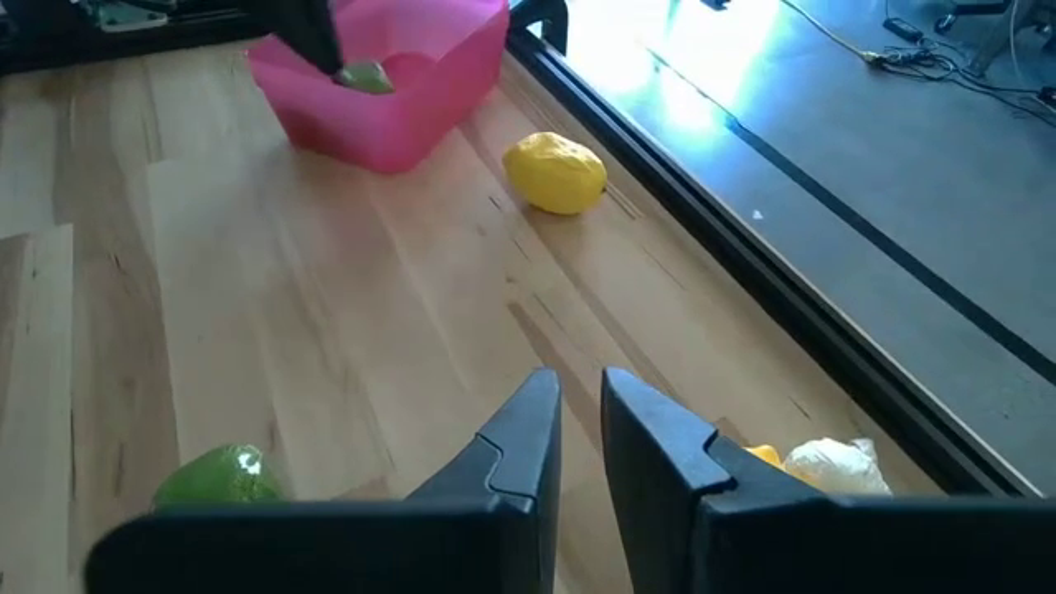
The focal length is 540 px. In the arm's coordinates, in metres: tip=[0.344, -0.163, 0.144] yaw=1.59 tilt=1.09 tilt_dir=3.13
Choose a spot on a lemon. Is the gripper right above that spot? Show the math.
Lemon: pixel (555, 172)
Spot straight below the gripper: (541, 586)
Gap right in the image ≈ 0.006 m
Gap up in the image ≈ 0.227 m
Image right, in the arm's axes = (cos(yaw), sin(yaw)) = (cos(1.59), sin(1.59)) = (-0.019, 1.000)
Image up, in the arm's axes = (-sin(yaw), cos(yaw)) = (-1.000, -0.019)
Move = gap right · image right + gap up · image up = 0.006 · (-0.019, 1.000) + 0.227 · (-1.000, -0.019) = (-0.227, 0.002) m
New position = tip + move = (0.344, -0.163) + (-0.227, 0.002) = (0.117, -0.161) m
Distance to move = √((-0.227)² + 0.002²) = 0.227 m
Lined up (within 0.02 m)? 0.227 ≥ 0.02, so no
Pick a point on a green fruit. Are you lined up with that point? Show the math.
Green fruit: pixel (228, 477)
Spot straight below the gripper: (541, 586)
Gap right in the image ≈ -0.122 m
Gap up in the image ≈ 0.025 m
Image right, in the arm's axes = (cos(yaw), sin(yaw)) = (cos(1.59), sin(1.59)) = (-0.019, 1.000)
Image up, in the arm's axes = (-sin(yaw), cos(yaw)) = (-1.000, -0.019)
Move = gap right · image right + gap up · image up = -0.122 · (-0.019, 1.000) + 0.025 · (-1.000, -0.019) = (-0.023, -0.122) m
New position = tip + move = (0.344, -0.163) + (-0.023, -0.122) = (0.321, -0.285) m
Distance to move = √((-0.023)² + (-0.122)²) = 0.124 m
Lined up (within 0.02 m)? 0.124 ≥ 0.02, so no
